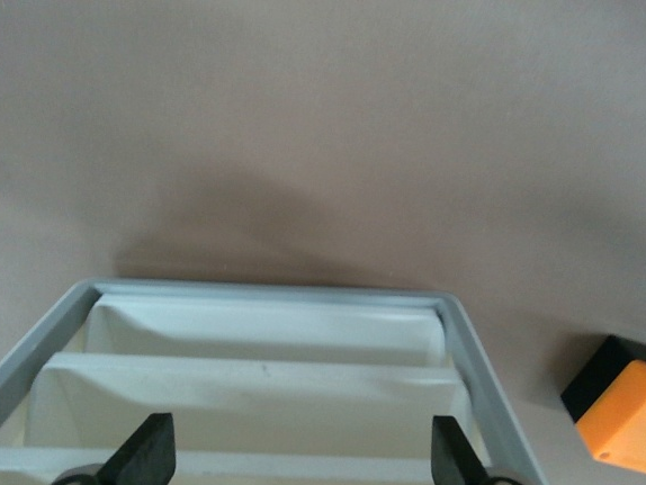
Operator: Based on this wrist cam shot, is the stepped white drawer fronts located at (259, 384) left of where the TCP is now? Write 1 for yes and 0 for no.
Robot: 1
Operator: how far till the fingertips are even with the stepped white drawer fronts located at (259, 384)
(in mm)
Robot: 99 mm
